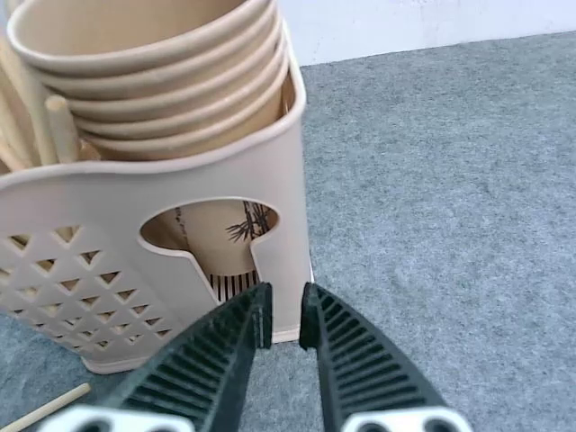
What is the depth value of the surface at 52,360?
242 millimetres
What is the depth value of the surface at 535,229?
282 millimetres
What is the depth value of the surface at 418,237?
284 millimetres
